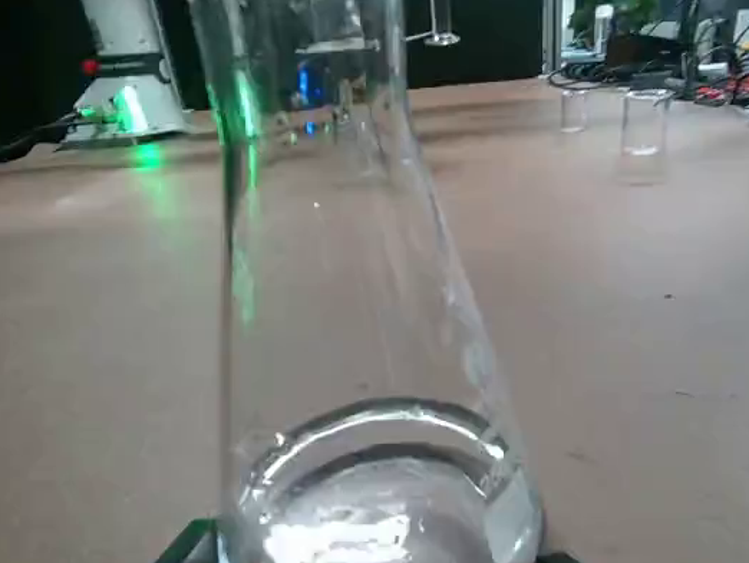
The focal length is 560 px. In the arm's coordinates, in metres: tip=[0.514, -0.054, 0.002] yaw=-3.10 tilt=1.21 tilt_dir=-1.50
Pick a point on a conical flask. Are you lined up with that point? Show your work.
Conical flask: at (373, 458)
Spot straight below the gripper: (394, 525)
Offset right in the picture ~ -0.006 m
Offset up in the picture ~ 0.018 m
Picture right, in the arm's axes = (cos(yaw), sin(yaw)) = (cos(-3.10), sin(-3.10)) = (-0.999, -0.042)
Picture up, in the arm's axes = (-sin(yaw), cos(yaw)) = (0.042, -0.999)
Move = offset right * picture right + offset up * picture up = -0.006 * (-0.999, -0.042) + 0.018 * (0.042, -0.999) = (0.007, -0.018) m
Goal = tip + move = (0.514, -0.054) + (0.007, -0.018) = (0.521, -0.072) m
Length of the move = sqrt(0.007**2 + (-0.018)**2) = 0.019 m
Lined up (within 0.02 m)? 0.019 < 0.02, so yes
